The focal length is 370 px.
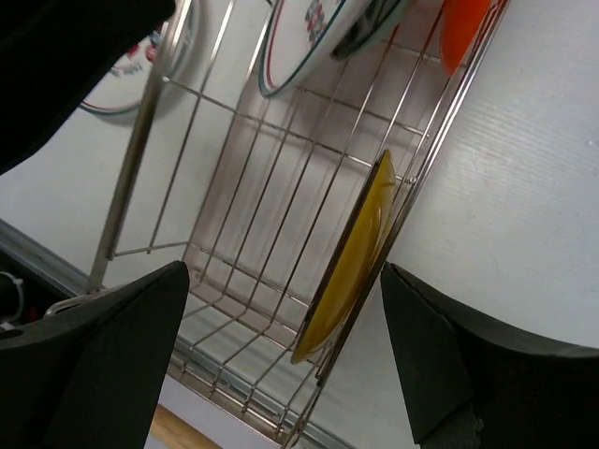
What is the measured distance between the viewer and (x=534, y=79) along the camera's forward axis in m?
0.283

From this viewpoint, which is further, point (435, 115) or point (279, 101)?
point (279, 101)

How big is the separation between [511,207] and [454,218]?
44 millimetres

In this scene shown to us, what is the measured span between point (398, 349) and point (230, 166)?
0.942 ft

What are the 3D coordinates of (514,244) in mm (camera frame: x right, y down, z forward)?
(175, 12, 297)

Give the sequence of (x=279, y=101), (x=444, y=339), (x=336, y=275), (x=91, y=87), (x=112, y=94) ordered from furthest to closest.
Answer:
(x=112, y=94), (x=279, y=101), (x=336, y=275), (x=91, y=87), (x=444, y=339)

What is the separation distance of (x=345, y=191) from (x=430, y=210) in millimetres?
76

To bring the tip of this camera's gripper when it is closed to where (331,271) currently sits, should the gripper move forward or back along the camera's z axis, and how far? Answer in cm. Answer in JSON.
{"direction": "forward", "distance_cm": 2.8}

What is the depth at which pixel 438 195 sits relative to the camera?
313mm

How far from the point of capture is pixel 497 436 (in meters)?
0.068

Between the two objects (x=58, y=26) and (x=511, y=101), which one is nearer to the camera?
(x=58, y=26)

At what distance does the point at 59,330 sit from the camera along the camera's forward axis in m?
0.077

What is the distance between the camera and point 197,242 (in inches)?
15.43

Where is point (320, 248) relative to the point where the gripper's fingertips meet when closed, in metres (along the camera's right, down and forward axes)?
(0.026, 0.001, 0.196)

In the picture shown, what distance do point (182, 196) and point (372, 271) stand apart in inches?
10.43

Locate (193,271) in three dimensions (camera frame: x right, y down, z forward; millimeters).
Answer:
(-115, 45, 397)

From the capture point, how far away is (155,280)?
0.118 m

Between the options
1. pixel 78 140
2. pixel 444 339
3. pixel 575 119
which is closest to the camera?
pixel 444 339

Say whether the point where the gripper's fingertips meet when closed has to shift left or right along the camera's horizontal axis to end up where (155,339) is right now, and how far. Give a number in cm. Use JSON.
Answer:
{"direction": "left", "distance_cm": 4.0}

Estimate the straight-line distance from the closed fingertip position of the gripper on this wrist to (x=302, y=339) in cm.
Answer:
6.4

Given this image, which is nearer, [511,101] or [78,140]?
[511,101]

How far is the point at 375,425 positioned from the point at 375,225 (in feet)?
0.821

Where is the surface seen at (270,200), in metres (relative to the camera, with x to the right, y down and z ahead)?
(-0.029, -0.029, 0.359)

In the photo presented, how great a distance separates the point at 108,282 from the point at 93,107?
0.675 ft

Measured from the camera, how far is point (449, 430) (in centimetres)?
8.4

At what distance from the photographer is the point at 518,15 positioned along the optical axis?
0.283 meters

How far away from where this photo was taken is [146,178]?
406 millimetres
